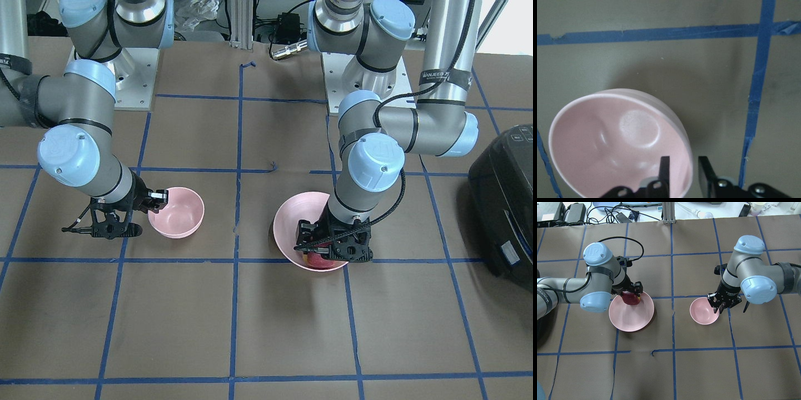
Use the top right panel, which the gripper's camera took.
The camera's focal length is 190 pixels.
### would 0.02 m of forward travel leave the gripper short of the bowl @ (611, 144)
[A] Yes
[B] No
[A]

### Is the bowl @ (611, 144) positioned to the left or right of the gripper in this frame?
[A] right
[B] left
[B]

